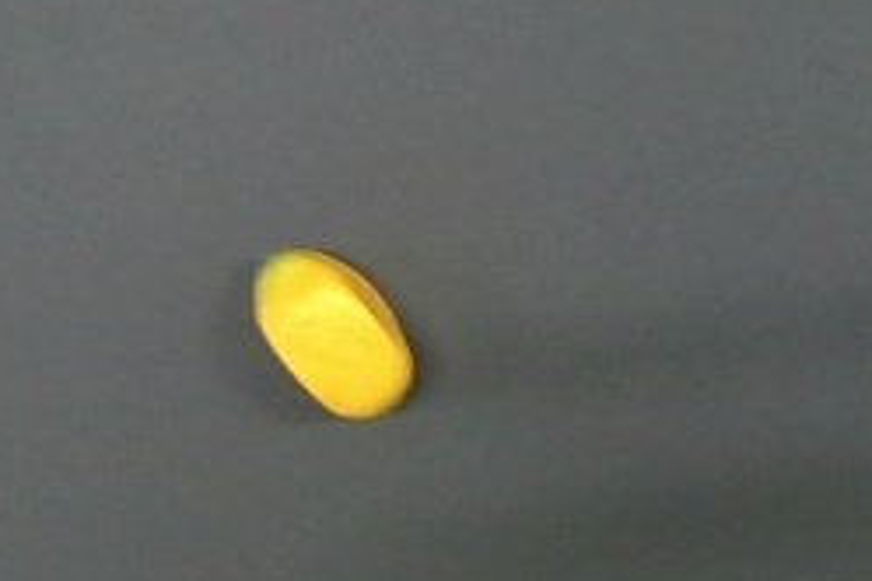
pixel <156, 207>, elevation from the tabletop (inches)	0
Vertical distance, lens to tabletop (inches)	23
